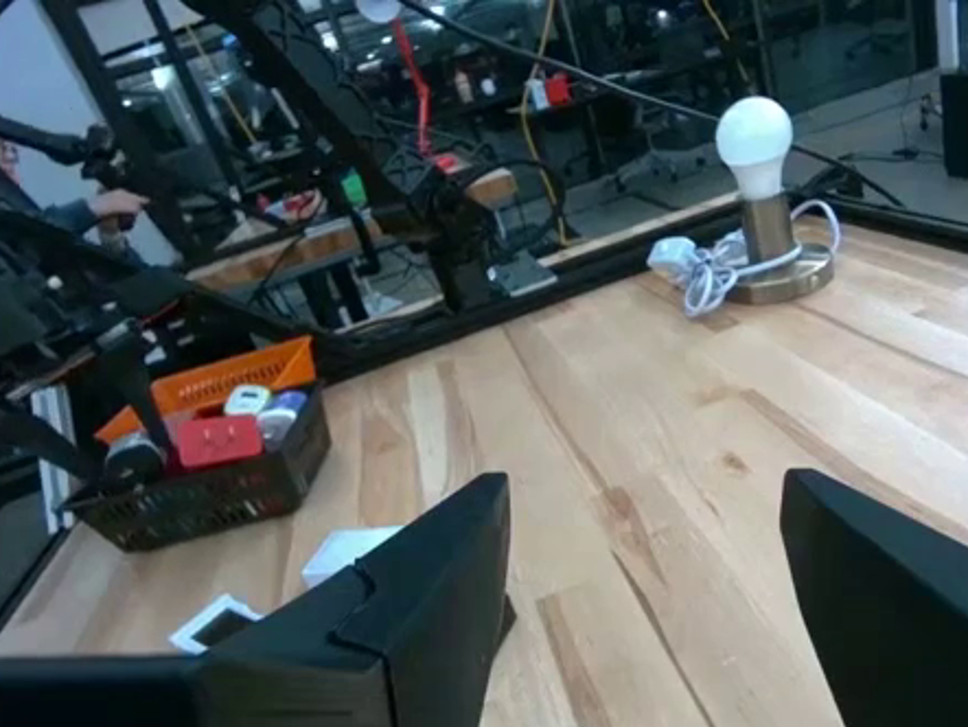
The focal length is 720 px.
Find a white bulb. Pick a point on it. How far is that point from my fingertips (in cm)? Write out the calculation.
Where the fingertips would meet: at (663, 510), depth ≈ 10.9 cm
White bulb: at (756, 123), depth ≈ 57.5 cm
Ahead = object depth − fingertip depth = 57.5 − 10.9 = 46.6 cm
Right of the fingertips ≈ 12.0 cm
Down from the fingertips ≈ -23.2 cm
Total distance = √(ahead² + right² + down²) = √(46.6² + 12.0² + (-23.2)²) = 53.4 cm
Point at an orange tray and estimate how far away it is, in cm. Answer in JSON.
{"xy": [279, 362], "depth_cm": 63.2}
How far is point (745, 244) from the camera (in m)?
0.62
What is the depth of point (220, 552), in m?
0.46
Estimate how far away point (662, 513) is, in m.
0.37
